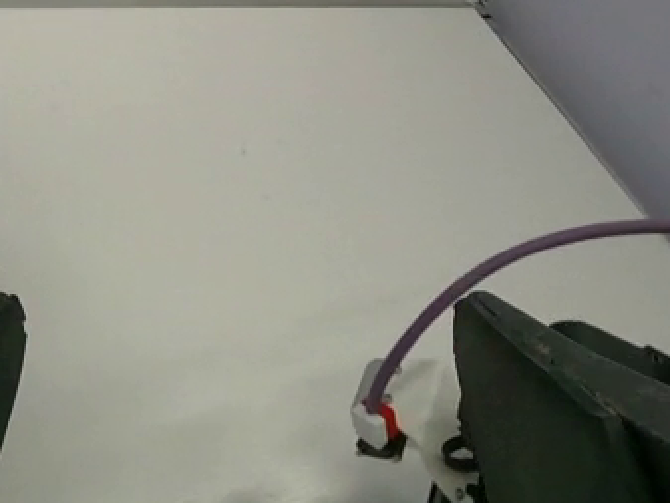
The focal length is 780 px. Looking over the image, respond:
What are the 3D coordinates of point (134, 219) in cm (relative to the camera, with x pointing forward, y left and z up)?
(57.9, 15.3, 2.4)

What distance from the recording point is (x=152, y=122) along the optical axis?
0.65 m

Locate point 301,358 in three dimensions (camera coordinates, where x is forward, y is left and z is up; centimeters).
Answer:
(57.4, 2.6, -7.8)

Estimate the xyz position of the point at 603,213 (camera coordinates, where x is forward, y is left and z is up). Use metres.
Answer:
(0.859, -0.286, 0.042)

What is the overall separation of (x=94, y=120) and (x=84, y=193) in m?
0.08

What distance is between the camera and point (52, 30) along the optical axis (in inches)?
25.98

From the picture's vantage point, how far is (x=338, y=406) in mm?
566

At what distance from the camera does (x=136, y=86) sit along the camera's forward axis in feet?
2.18

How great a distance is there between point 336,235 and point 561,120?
1.342ft

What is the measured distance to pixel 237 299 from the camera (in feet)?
1.90

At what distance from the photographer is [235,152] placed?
0.67 metres

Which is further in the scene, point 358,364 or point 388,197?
point 388,197

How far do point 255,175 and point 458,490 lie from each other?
0.35 m

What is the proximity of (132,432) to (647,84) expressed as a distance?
28.64 inches

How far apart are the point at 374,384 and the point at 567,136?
23.38 inches

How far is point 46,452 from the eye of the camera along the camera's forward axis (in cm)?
45.4

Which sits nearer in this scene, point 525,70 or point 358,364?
point 358,364

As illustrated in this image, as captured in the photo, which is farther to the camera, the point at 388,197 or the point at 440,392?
the point at 388,197

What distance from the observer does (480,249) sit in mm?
734

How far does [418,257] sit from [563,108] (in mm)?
435

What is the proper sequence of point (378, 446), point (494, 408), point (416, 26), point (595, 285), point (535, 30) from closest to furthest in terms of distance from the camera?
point (494, 408)
point (378, 446)
point (595, 285)
point (416, 26)
point (535, 30)

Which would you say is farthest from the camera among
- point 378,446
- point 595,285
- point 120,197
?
point 595,285

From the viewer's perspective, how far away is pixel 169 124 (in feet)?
2.15
